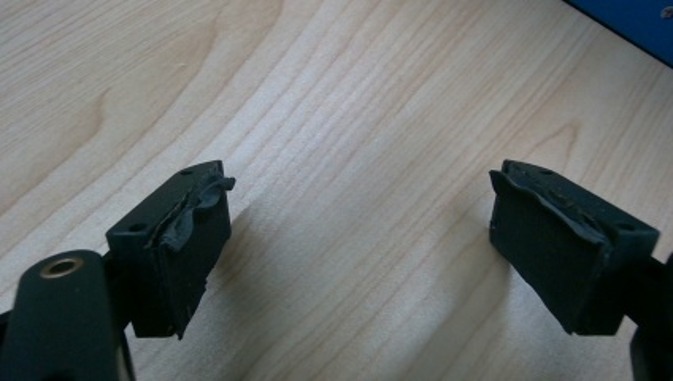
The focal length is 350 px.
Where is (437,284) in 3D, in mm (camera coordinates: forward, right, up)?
(95, 28, -26)

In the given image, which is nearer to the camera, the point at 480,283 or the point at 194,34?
the point at 480,283

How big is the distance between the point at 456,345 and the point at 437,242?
0.027 metres

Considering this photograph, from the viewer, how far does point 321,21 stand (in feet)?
0.448

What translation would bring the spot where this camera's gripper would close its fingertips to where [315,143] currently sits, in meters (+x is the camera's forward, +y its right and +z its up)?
(0.002, -0.017, 0.017)

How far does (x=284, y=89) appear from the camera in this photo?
0.122 metres

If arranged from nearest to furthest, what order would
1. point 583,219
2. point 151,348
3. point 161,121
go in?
point 583,219, point 151,348, point 161,121

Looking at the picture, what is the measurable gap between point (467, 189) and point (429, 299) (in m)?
0.036

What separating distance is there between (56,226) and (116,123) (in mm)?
38

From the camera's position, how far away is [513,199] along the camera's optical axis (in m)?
0.081

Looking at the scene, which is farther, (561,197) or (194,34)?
(194,34)

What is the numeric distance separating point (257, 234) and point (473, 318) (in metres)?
0.064

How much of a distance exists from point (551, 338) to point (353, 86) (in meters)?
0.097

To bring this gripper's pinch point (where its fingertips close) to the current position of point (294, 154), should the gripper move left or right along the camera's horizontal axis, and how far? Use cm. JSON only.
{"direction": "left", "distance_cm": 2.3}

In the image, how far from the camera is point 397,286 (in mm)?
94

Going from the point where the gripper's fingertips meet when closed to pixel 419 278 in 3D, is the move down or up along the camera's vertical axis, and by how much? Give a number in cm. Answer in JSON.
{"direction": "down", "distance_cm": 2.2}

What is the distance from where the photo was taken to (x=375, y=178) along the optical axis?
0.108 m

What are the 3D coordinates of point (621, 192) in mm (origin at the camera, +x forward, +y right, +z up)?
(106, 89, -1)

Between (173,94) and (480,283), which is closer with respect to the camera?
(480,283)

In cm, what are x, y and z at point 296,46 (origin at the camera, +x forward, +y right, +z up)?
(13.1, -1.5, 5.5)

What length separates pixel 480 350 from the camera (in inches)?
3.46

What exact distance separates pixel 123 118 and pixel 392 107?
0.304 ft

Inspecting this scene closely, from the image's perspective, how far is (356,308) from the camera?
0.301ft

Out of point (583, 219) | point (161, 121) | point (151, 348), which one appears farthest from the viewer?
point (161, 121)

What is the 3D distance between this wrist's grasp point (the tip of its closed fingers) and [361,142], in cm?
1.8

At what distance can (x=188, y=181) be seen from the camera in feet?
0.255

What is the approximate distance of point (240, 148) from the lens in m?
0.112
